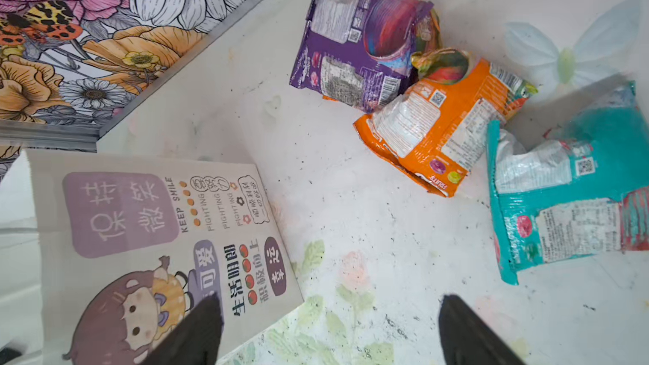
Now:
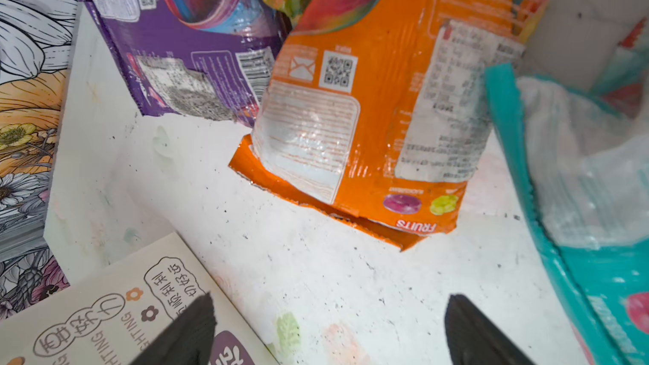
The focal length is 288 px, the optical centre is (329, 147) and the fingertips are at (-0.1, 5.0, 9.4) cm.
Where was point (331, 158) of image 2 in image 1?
[419, 131]
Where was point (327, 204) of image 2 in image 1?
[398, 159]
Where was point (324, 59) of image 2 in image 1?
[434, 92]
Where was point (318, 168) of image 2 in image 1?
[411, 134]
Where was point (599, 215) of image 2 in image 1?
[514, 180]
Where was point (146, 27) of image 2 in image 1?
[344, 47]
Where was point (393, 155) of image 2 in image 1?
[443, 140]
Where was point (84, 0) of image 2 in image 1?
[308, 19]
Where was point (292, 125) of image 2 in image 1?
[411, 110]
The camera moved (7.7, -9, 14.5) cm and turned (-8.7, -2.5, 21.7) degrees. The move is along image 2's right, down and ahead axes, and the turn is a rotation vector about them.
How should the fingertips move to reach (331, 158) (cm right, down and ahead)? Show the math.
Match in image 1: (419, 131)
Lens distortion: small
With the camera's turn undone = (419, 131) rotated by (8.7, 2.5, -21.7) degrees = (414, 51)
Shift in y = 51 − 158 = -107 px
Pixels from centre = 51 − 147 = -96 px
Depth = (focal length × move down − pixels from centre × move ahead) ÷ shift = (288 × (-9) − (-96) × 14.5) ÷ (-107) = (-2592 − (-1392)) ÷ (-107) = -1200 ÷ (-107) = 11.2 cm
Right of the camera = (x − centre x) × depth ÷ focal length = (331 − 329) × 11.2 ÷ 288 = 0.1 cm
Down from the camera = (y − centre y) × depth ÷ focal length = (158 − 147) × 11.2 ÷ 288 = 0.4 cm
From the fingertips = (right, down, depth) − fingertips = (0.1, 0.4, 11.2) − (-0.1, 5.0, 9.4) = (0.2, -4.6, 1.8) cm
Is that point where the fingertips would close? no
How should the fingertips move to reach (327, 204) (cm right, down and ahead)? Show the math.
Match in image 1: (398, 159)
Lens distortion: small
With the camera's turn undone = (398, 159) rotated by (8.7, 2.5, -21.7) degrees = (403, 87)
Shift in y = 87 − 204 = -117 px
Pixels from centre = 87 − 147 = -60 px
Depth = (focal length × move down − pixels from centre × move ahead) ÷ shift = (288 × (-9) − (-60) × 14.5) ÷ (-117) = (-2592 − (-870)) ÷ (-117) = -1722 ÷ (-117) = 14.7 cm
Right of the camera ≈ -0.1 cm
Down from the camera ≈ 2.7 cm
From the fingertips = (right, down, depth) − fingertips = (-0.1, 2.7, 14.7) − (-0.1, 5.0, 9.4) = (0.0, -2.3, 5.3) cm
Is that point where the fingertips would close? no
